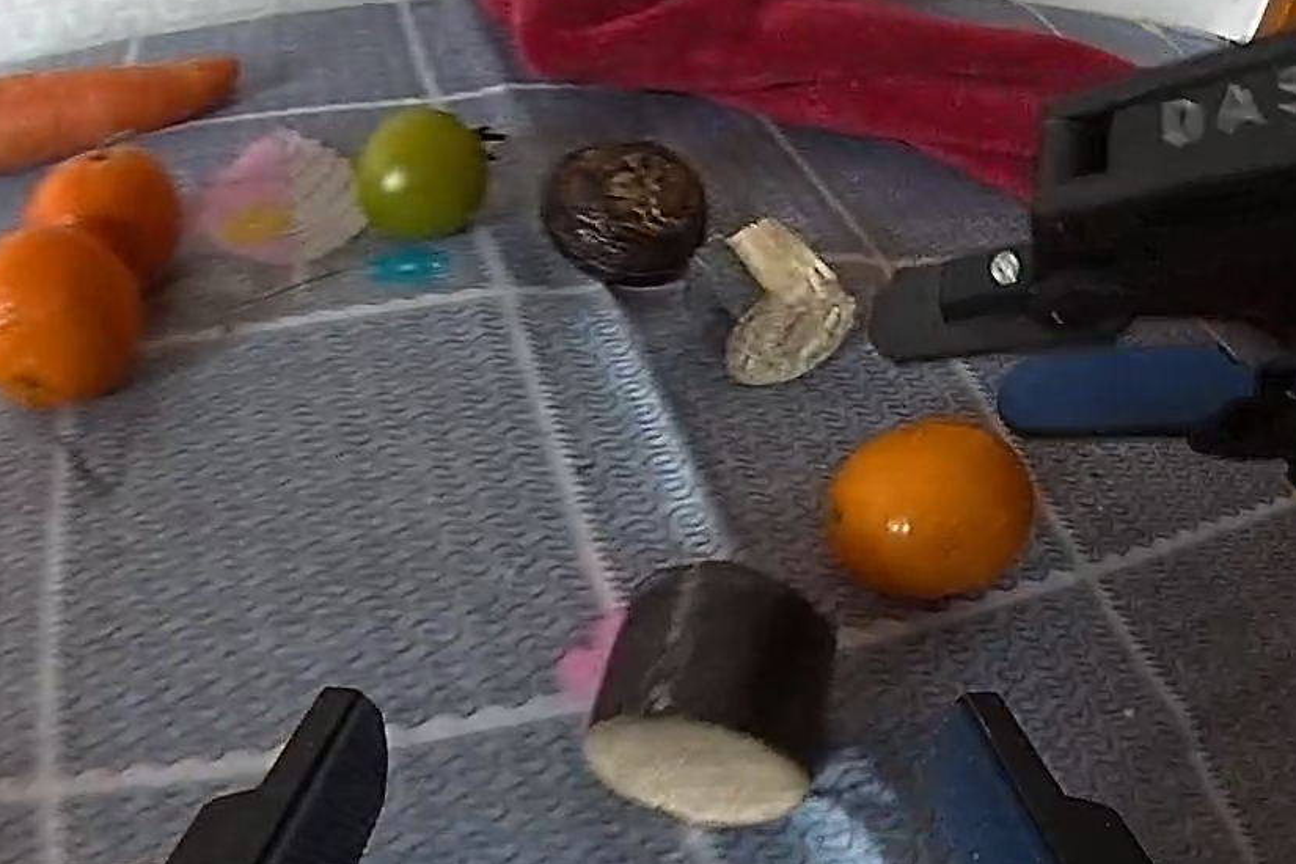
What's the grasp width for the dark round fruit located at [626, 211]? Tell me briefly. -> Approximately 0.040 m.
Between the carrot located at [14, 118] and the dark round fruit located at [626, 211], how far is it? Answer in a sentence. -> They're about 0.183 m apart.
